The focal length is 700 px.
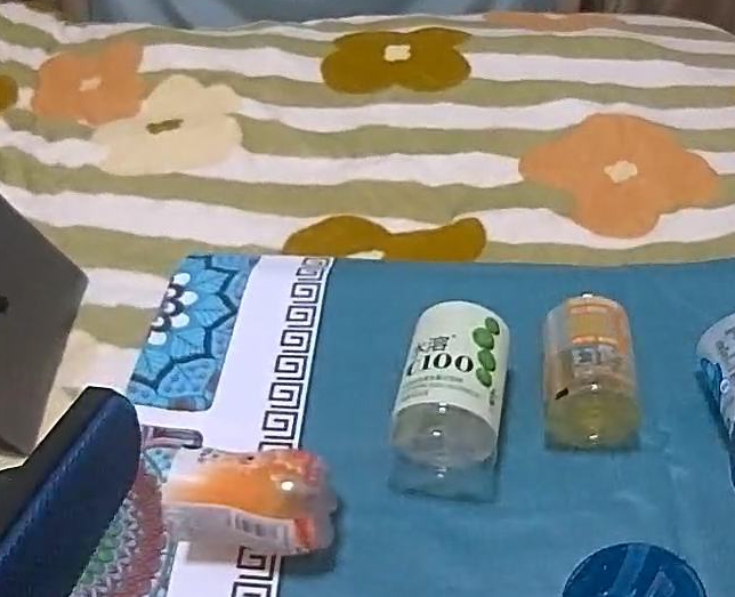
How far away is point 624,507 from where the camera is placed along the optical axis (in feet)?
1.26

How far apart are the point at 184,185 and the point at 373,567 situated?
731 millimetres

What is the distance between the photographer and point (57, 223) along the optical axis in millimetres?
949

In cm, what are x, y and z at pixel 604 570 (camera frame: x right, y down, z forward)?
(11.0, 13.5, 30.9)

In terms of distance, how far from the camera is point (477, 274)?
0.55 meters

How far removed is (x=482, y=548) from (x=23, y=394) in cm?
54.0

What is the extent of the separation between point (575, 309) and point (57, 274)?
655 millimetres

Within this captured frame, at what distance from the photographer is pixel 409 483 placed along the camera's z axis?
406mm

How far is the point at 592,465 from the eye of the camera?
1.341 ft

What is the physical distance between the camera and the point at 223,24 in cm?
163.0

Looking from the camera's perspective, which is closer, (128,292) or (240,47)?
(128,292)

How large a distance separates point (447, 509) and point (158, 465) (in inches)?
7.18

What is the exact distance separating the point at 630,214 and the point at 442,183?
26.0cm

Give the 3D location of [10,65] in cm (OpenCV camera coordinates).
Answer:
(-72.8, -43.7, 122.6)

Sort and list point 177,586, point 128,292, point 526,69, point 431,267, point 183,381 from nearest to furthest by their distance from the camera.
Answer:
point 177,586
point 183,381
point 431,267
point 128,292
point 526,69

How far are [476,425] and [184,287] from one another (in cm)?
27.7

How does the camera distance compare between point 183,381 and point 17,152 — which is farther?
point 17,152

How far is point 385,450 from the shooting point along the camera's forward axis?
16.99 inches

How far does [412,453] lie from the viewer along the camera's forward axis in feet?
1.30

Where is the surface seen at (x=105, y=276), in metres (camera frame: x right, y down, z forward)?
(-0.340, -0.021, 0.869)

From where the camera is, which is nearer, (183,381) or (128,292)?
(183,381)

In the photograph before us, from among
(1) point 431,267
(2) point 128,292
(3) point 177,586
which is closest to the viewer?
(3) point 177,586

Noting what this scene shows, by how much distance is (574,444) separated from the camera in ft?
1.37
